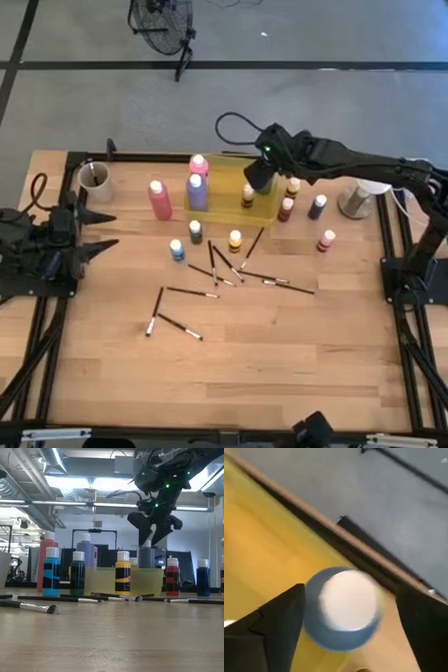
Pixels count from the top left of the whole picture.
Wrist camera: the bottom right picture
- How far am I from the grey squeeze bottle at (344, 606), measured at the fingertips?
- 0.5 in.
